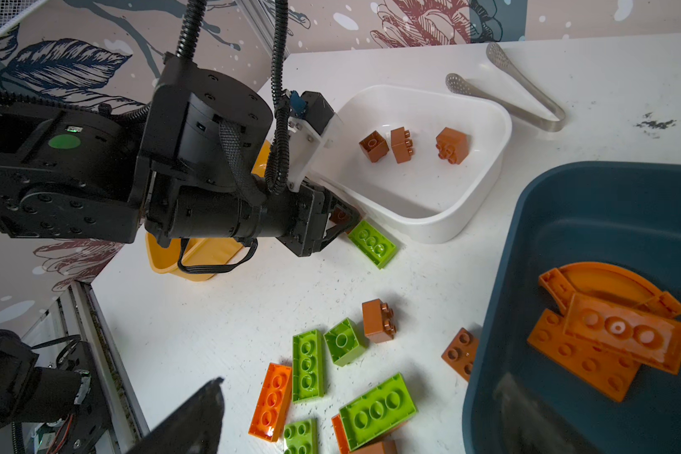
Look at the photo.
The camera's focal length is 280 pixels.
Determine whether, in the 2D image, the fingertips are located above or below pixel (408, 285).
below
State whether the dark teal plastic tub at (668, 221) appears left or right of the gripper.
right
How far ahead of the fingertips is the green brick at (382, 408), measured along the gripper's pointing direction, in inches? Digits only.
3.4
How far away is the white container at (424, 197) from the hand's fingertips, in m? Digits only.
0.288
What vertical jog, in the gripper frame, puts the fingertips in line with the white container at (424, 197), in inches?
down 1.4
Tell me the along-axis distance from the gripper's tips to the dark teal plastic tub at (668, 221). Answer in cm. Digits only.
14.4
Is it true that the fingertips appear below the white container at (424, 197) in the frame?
yes
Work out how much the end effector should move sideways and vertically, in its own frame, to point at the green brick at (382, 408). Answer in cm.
right 1.8, down 14.4
